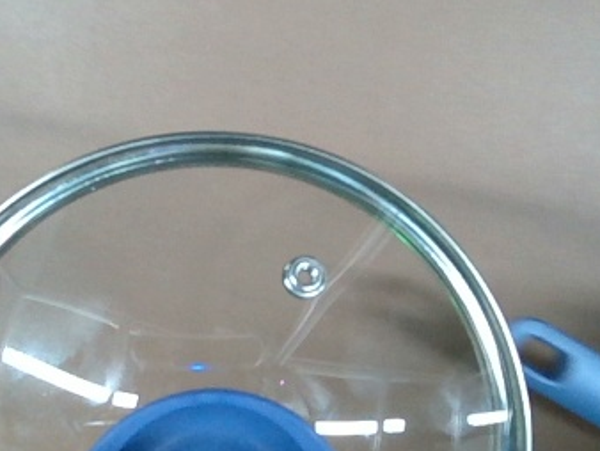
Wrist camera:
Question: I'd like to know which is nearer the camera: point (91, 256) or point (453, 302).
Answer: Point (453, 302).

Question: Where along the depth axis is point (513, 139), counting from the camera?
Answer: 39.9 cm.

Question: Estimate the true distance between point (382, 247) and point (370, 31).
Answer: 11.9 cm.

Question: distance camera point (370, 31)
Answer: 38.6 cm.

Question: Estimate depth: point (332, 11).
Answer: 38.4 cm.

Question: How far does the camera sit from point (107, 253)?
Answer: 38.6 cm.

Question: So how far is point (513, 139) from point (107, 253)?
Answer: 23.9 cm.

